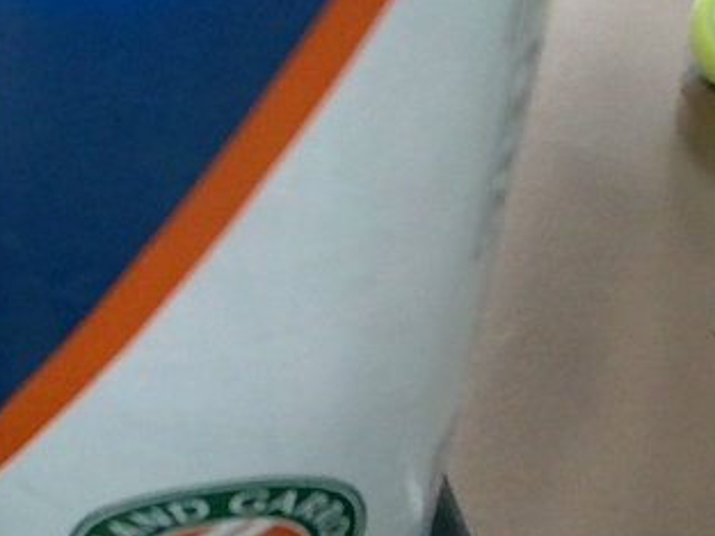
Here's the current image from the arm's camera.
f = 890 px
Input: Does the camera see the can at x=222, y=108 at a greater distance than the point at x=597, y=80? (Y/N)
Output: N.
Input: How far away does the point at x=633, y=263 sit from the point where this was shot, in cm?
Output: About 35.2 cm.
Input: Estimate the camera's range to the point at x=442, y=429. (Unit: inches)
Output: About 3.8 in.
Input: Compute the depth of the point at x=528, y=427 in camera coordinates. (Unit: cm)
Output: About 28.7 cm.
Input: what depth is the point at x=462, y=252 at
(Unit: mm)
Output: About 75 mm.
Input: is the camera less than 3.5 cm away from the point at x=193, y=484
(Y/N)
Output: N.
